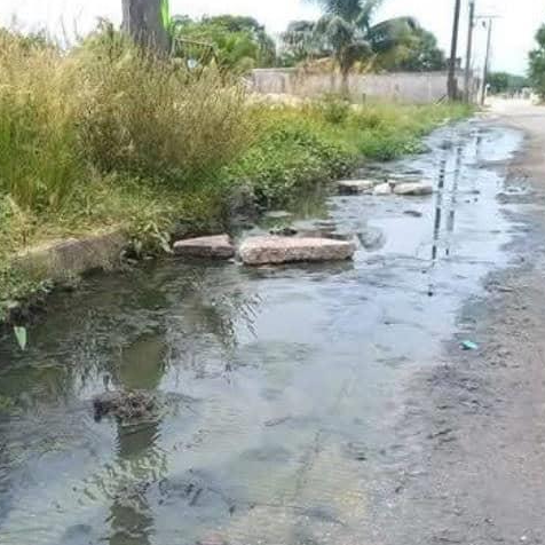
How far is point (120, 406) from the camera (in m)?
3.457
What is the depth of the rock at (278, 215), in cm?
853.9
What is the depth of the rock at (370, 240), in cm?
732.2
